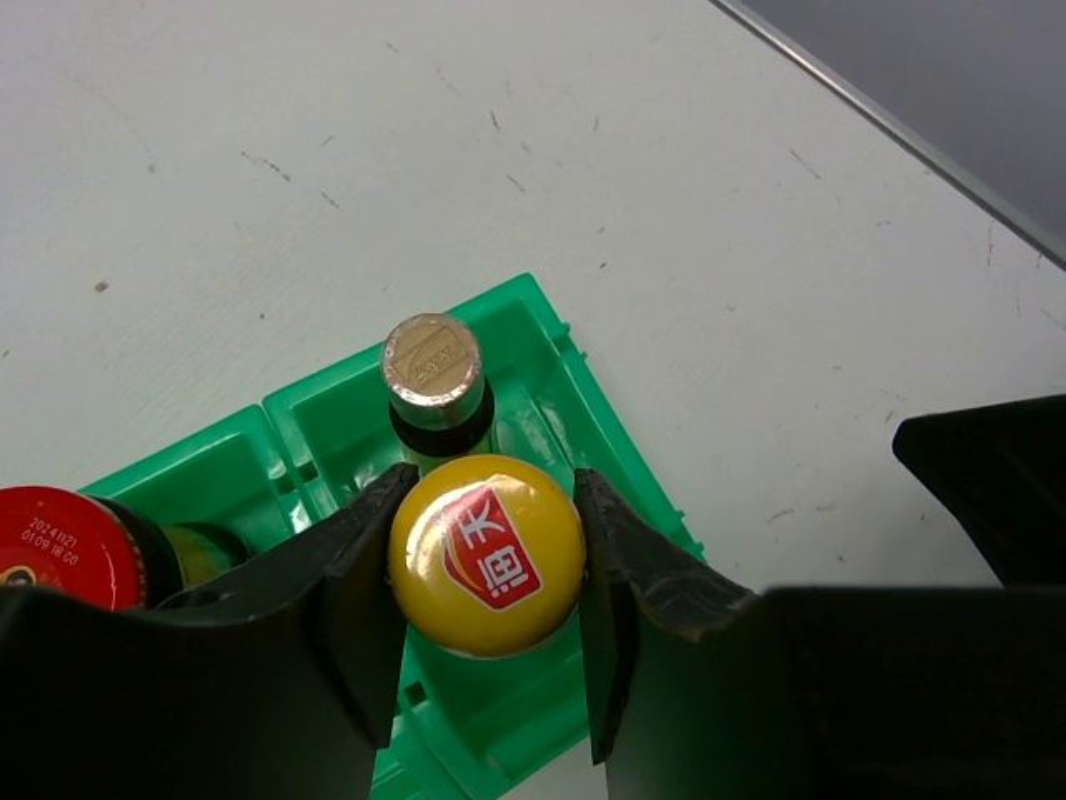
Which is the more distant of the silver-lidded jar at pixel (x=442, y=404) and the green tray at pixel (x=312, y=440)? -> The green tray is the farther one.
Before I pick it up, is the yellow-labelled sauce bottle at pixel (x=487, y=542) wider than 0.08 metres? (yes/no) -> No
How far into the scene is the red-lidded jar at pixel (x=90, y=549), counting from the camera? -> Depth: 0.178 metres.
